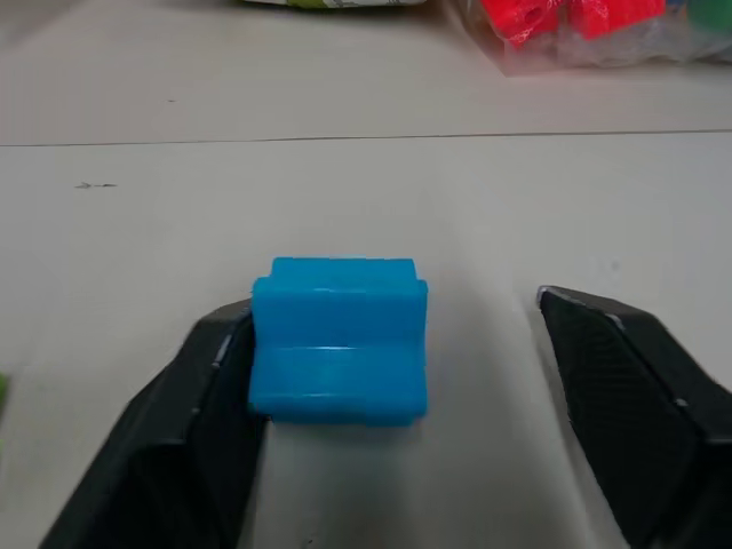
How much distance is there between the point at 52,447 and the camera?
0.274ft

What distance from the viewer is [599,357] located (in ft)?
0.242

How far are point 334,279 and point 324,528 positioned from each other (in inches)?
1.70

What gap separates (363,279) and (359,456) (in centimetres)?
3.4

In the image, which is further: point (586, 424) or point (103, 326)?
point (103, 326)

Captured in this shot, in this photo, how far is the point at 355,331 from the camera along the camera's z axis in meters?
0.083

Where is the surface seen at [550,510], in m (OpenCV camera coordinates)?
(0.033, 0.043, 0.079)

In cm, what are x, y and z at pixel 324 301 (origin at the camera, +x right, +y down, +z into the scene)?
(-0.7, 0.5, 7.9)

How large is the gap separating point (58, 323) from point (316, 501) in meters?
0.071

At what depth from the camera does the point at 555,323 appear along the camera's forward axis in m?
0.091

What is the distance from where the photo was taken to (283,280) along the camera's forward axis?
0.266 ft

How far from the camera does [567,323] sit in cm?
8.5

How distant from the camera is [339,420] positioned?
0.083m

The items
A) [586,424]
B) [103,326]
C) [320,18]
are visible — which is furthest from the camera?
[320,18]

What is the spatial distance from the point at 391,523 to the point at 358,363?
0.028 m

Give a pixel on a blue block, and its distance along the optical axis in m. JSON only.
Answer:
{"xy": [340, 339], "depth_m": 0.084}

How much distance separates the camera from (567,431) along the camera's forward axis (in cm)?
8.9

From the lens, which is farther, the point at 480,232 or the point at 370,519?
the point at 480,232
